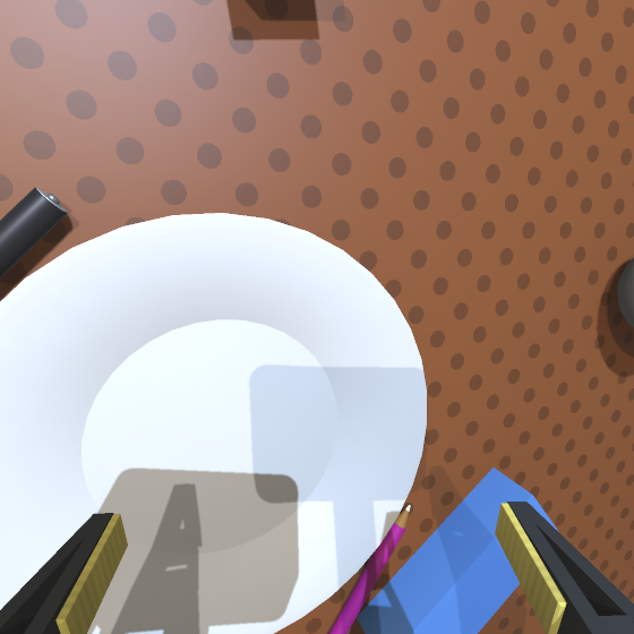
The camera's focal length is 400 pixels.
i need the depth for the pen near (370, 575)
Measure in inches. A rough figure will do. about 8 inches
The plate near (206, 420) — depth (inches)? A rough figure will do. about 6 inches
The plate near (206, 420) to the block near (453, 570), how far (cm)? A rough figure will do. about 14 centimeters
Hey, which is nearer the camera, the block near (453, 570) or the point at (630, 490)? the block near (453, 570)
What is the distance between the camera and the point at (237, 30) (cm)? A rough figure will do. about 13 centimeters
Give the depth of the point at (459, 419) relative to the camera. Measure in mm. about 204 millimeters
